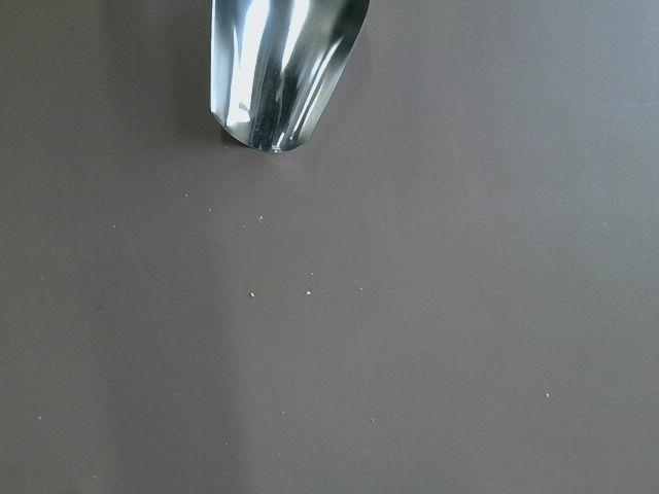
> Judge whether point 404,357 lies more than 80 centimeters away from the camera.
no
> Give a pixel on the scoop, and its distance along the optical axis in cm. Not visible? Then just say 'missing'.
279,62, 30.7 centimeters
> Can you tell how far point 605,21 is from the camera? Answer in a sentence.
The camera sees point 605,21 at a depth of 33.8 centimeters.
